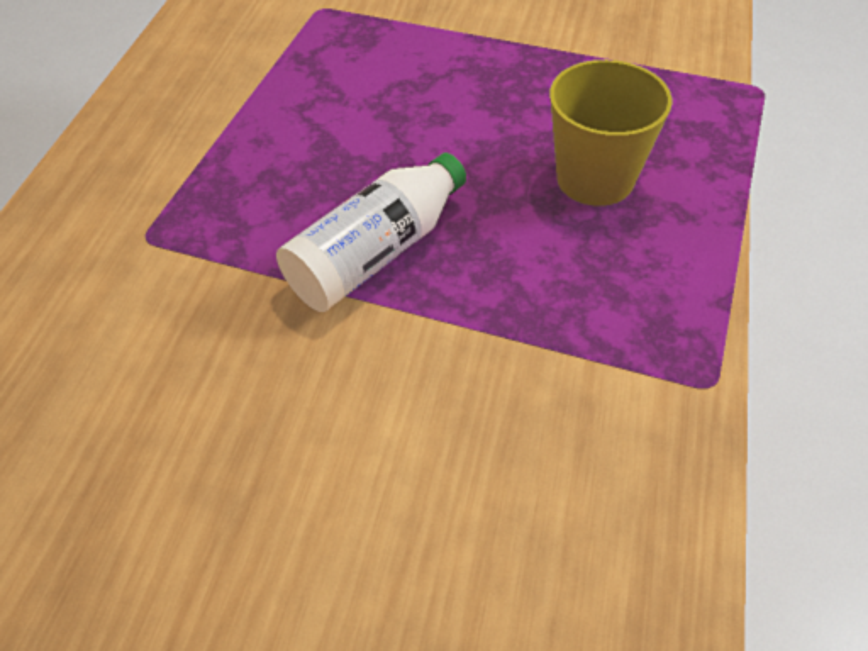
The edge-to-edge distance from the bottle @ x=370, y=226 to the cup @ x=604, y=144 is 7.3 cm.
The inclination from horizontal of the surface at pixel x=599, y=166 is 81°.
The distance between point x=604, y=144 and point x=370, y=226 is 17.9 cm.
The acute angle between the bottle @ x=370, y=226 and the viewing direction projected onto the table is 45°.
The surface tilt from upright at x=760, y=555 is 90°.
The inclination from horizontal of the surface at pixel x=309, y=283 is 89°.
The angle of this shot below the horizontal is 53°.
